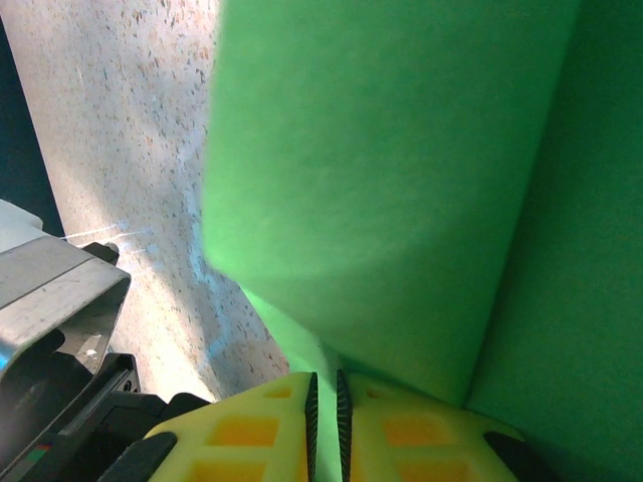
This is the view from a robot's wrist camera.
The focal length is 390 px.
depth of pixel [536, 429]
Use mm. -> Approximately 61 mm.
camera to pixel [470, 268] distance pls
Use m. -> I'd estimate 0.063 m.
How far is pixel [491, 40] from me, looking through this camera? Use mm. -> I'd estimate 52 mm.
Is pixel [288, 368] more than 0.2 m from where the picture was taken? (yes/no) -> No
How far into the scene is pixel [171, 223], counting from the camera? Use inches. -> Its depth is about 6.7 in.
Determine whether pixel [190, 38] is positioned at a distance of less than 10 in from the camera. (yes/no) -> Yes
